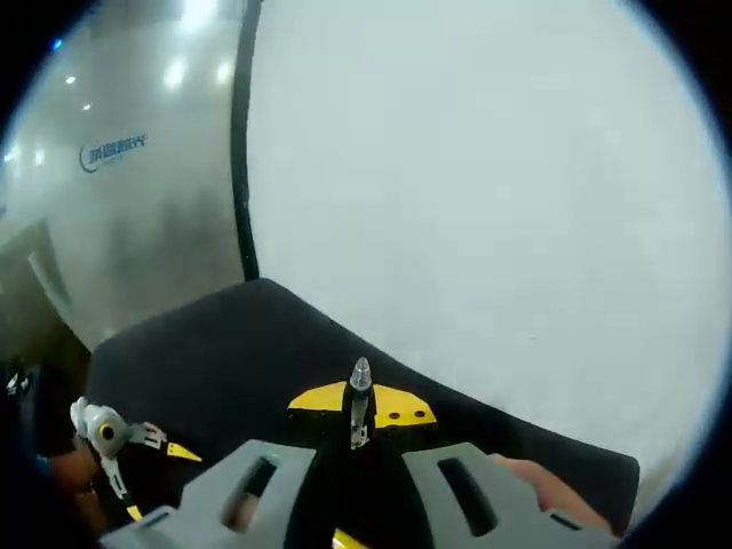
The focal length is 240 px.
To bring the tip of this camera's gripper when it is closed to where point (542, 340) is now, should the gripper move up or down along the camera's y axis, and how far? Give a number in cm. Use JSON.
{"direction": "down", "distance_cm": 3.6}

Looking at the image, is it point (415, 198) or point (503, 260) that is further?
point (415, 198)

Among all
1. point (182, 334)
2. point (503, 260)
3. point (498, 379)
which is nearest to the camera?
point (503, 260)

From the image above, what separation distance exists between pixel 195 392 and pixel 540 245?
23.56 inches

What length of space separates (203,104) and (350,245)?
2.240 ft

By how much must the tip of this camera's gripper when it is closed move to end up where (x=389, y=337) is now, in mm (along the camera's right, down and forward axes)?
(40, 73, 340)

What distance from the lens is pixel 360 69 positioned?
301 millimetres

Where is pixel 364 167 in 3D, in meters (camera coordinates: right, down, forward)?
(0.001, -0.176, 0.375)

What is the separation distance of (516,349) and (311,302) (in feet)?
1.639

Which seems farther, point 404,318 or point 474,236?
point 404,318

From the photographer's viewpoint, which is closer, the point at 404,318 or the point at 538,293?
the point at 538,293

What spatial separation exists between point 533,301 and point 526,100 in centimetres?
25.2

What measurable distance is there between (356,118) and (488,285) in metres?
0.336

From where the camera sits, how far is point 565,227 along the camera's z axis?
202 millimetres

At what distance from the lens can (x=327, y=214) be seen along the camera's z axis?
47.2cm

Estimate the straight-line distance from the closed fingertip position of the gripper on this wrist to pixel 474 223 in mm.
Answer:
238

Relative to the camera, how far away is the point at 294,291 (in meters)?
0.682

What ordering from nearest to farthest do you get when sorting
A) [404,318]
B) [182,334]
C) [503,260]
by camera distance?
[503,260] < [404,318] < [182,334]

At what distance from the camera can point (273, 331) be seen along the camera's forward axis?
53.2 centimetres

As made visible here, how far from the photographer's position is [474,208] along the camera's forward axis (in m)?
0.280

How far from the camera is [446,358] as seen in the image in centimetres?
38.4

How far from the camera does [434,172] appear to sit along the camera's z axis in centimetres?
29.9

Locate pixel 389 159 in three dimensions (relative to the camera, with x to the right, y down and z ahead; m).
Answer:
(0.039, -0.173, 0.338)

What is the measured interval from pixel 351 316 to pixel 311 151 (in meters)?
0.364

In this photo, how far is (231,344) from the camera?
47.1cm

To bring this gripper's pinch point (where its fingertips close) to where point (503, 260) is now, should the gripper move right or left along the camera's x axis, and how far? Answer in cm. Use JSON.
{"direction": "right", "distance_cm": 16.7}

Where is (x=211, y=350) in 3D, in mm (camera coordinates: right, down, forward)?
(-342, 173, 445)
